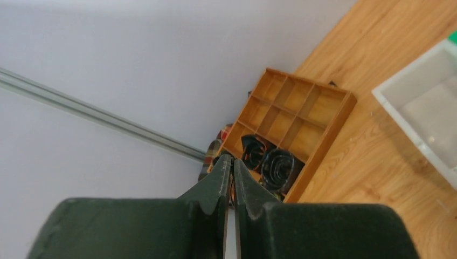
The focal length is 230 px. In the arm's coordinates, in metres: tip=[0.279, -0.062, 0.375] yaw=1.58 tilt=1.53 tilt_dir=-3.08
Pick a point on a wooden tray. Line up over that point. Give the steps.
Wooden tray: pixel (303, 131)
Where the gripper would land: (426, 242)
Gap right in the picture ≈ -0.144 m
Gap up in the picture ≈ 0.262 m
Picture right, in the arm's axes = (cos(yaw), sin(yaw)) = (cos(1.58), sin(1.58)) = (-0.009, 1.000)
Picture up, in the arm's axes = (-sin(yaw), cos(yaw)) = (-1.000, -0.009)
Move = gap right · picture right + gap up · picture up = -0.144 · (-0.009, 1.000) + 0.262 · (-1.000, -0.009) = (-0.261, -0.146) m
Target = tip + move = (0.279, -0.062) + (-0.261, -0.146) = (0.018, -0.208) m
Distance to move = √((-0.261)² + (-0.146)²) = 0.299 m
Already lined up (within 0.02 m)? 0.299 ≥ 0.02, so no
